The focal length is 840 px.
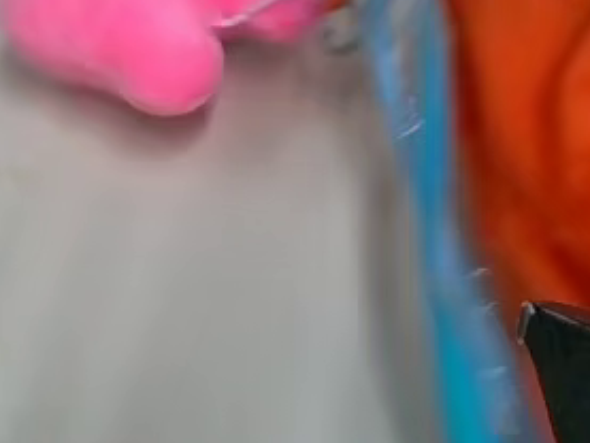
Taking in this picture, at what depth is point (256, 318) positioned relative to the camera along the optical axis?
0.212 meters

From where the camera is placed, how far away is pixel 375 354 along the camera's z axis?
20.4 cm

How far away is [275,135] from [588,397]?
0.170m

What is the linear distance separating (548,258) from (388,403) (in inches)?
1.92

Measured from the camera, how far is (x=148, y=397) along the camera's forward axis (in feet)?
0.651

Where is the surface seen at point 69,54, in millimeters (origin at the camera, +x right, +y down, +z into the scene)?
(-64, -47, 235)

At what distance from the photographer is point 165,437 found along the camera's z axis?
0.630 feet

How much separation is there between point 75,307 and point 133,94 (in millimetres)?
62

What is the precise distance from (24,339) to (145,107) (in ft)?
0.243

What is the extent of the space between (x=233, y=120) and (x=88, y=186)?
1.84 inches

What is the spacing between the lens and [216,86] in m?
0.237

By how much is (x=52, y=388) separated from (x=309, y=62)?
12.5 cm

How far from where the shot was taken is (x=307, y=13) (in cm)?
24.9

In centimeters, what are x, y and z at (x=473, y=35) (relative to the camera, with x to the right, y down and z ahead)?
(4.2, -4.5, 21.0)

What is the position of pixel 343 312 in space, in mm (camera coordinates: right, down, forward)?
(12, 23, 212)

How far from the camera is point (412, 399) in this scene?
19.5 cm

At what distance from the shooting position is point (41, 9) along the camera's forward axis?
234 millimetres

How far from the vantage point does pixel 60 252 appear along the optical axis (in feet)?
0.736
